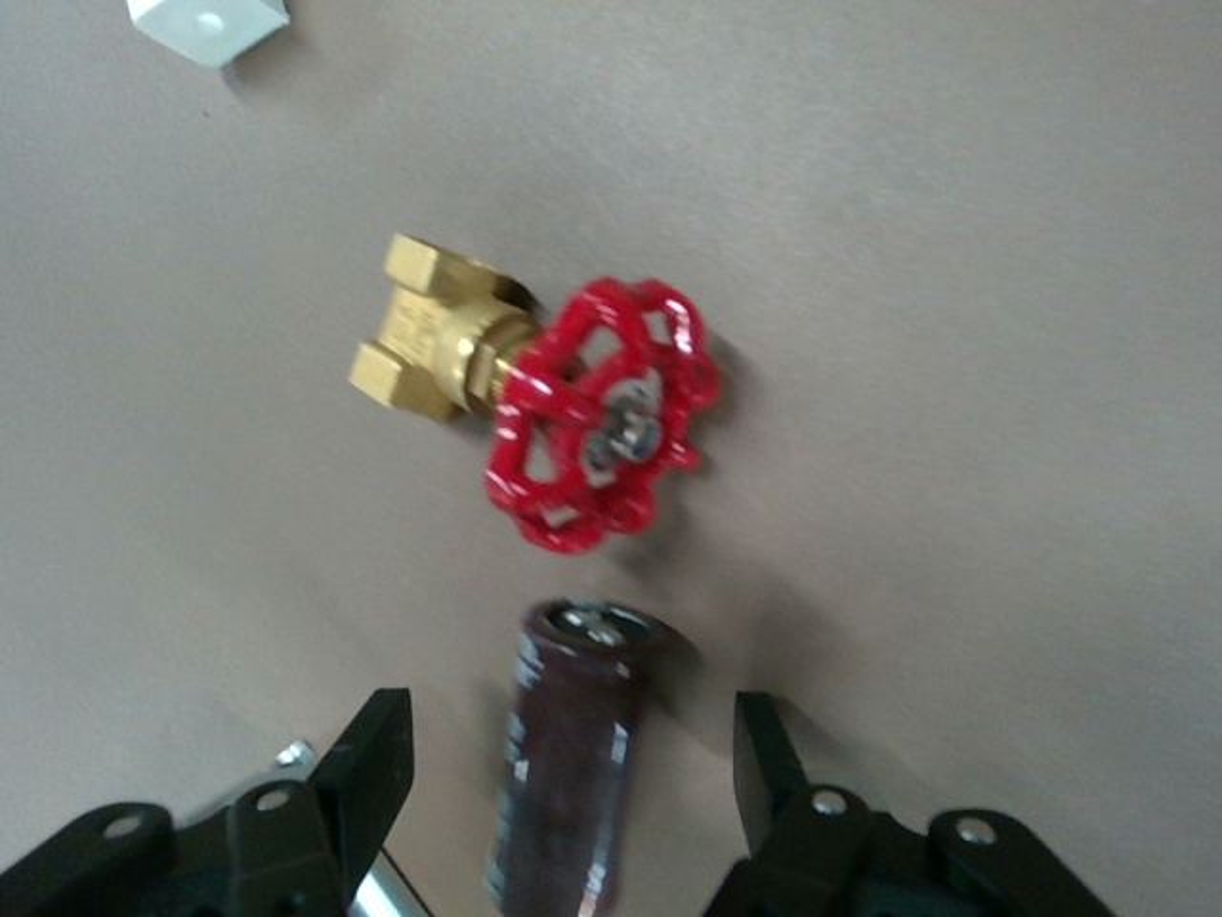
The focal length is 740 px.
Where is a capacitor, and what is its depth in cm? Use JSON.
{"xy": [587, 654], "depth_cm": 13.5}
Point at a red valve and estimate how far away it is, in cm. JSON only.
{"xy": [613, 419], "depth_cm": 12.6}
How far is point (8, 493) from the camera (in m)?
0.232
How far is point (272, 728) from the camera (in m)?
0.203
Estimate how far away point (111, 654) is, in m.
0.222
